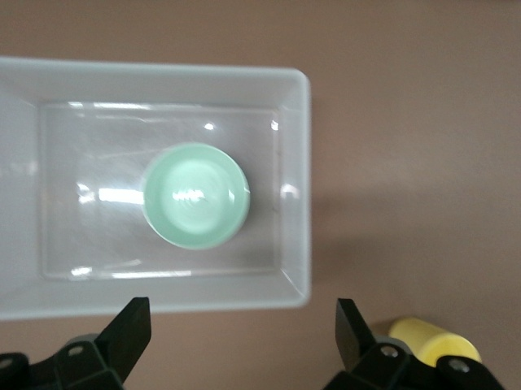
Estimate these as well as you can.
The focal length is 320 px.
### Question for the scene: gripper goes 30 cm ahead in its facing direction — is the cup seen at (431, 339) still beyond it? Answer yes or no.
no

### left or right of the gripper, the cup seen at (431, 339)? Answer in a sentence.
With respect to the fingers, the cup seen at (431, 339) is located on the right.

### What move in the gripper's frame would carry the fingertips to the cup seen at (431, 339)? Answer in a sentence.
The gripper should go 19.9 cm right, 11.2 cm down and 17.8 cm forward.

